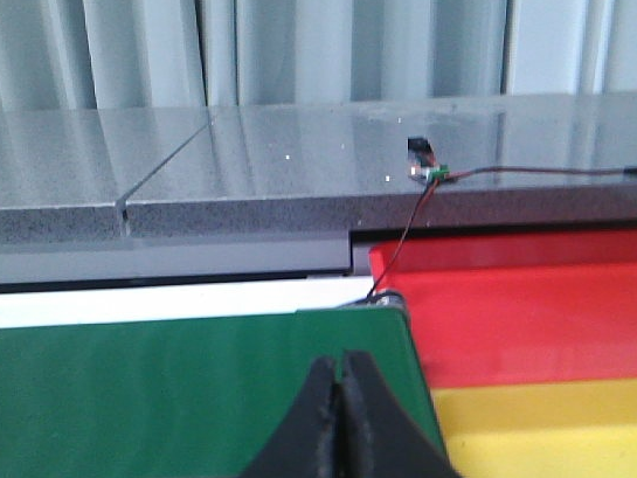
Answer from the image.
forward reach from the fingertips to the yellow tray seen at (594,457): 178 millimeters
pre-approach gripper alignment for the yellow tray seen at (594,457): 153 millimeters right / 171 millimeters down
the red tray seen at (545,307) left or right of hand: right
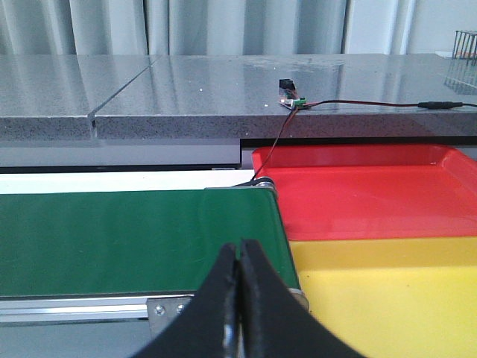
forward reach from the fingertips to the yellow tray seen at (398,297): 173 millimeters
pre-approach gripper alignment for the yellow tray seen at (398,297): 146 millimeters right / 155 millimeters down
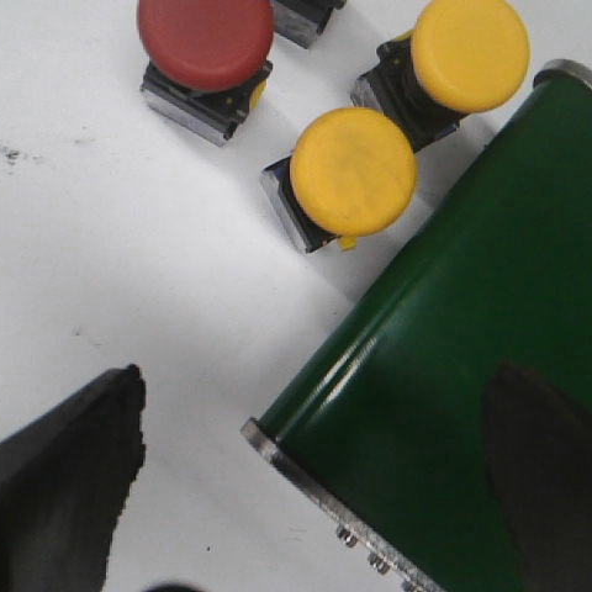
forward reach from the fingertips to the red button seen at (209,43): 87 millimeters
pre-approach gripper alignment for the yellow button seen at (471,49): 49 millimeters right / 69 millimeters up
